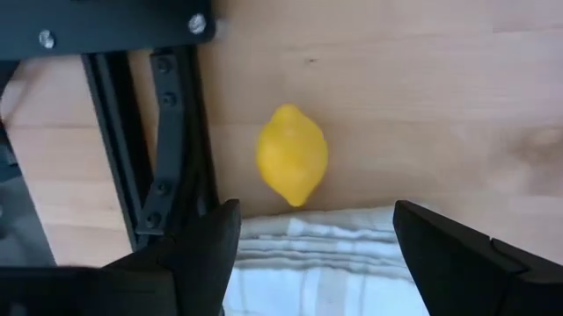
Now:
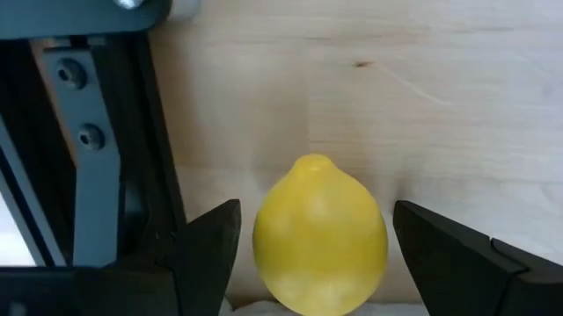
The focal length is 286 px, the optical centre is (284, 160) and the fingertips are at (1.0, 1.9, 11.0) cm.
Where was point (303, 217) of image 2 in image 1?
[281, 142]
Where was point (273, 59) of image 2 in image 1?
[263, 58]
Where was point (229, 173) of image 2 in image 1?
[240, 126]
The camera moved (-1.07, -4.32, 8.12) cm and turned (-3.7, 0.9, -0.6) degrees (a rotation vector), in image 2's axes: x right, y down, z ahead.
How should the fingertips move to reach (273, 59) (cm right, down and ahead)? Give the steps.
Match in image 1: (263, 58)
Lens distortion: small
Corrected for the turn = (263, 58) rotated by (3.7, -0.9, 0.6) degrees = (259, 36)
Disparity in y = 36 - 59 = -23 px
Pixels from centre = 36 - 160 = -124 px
Depth = (focal length * move down - pixels from centre * move ahead) / disparity = (286 * (-4.32) - (-124) * 8.12) / (-23) = (-1235.52 - (-1006.88)) / (-23) = -228.64 / (-23) = 9.9 cm
Right of the camera = (x - centre x) * depth / focal length = (273 - 284) * 9.9 / 286 = -0.4 cm
Down from the camera = (y - centre y) * depth / focal length = (59 - 160) * 9.9 / 286 = -3.5 cm
Offset = (right, down, depth) - fingertips = (-0.4, -3.5, 9.9) - (1.0, 1.9, 11.0) = (-1.4, -5.4, -1.1) cm
Between the fingers? no
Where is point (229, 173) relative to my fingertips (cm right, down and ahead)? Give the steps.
Match in image 1: (240, 126)
Lens distortion: small
Corrected for the turn = (240, 126) rotated by (3.7, -0.9, 0.6) degrees = (235, 106)
Disparity in y = 106 - 173 = -67 px
Pixels from centre = 106 - 160 = -54 px
Depth = (focal length * move down - pixels from centre * move ahead) / disparity = (286 * (-4.32) - (-54) * 8.12) / (-67) = (-1235.52 - (-438.48)) / (-67) = -797.04 / (-67) = 11.9 cm
Right of the camera = (x - centre x) * depth / focal length = (229 - 284) * 11.9 / 286 = -2.3 cm
Down from the camera = (y - centre y) * depth / focal length = (173 - 160) * 11.9 / 286 = 0.5 cm
Offset = (right, down, depth) - fingertips = (-2.3, 0.5, 11.9) - (1.0, 1.9, 11.0) = (-3.3, -1.4, 0.9) cm
Between the fingers? maybe
